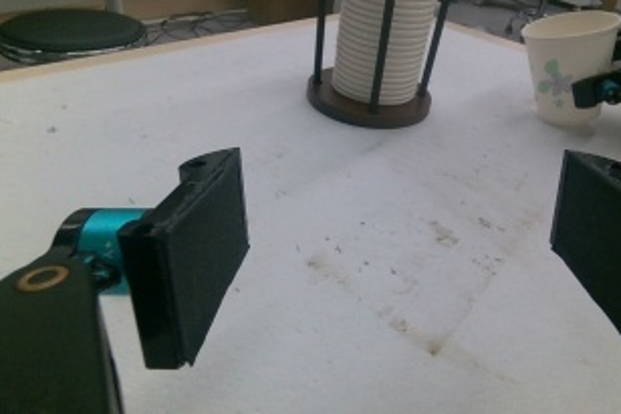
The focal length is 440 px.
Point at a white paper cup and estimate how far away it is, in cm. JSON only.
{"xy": [569, 39], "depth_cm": 34.9}
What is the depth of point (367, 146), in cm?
31.8
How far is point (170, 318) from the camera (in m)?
0.07
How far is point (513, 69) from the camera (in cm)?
52.3
